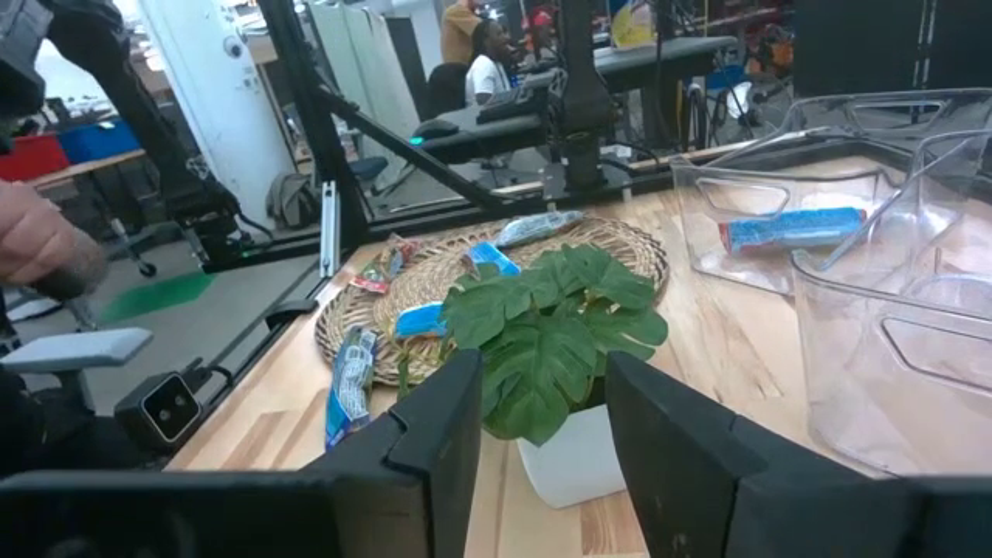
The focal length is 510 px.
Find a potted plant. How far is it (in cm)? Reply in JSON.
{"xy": [549, 316], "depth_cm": 21.7}
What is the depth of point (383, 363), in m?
0.44
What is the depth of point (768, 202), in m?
0.40
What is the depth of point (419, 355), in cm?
44.3
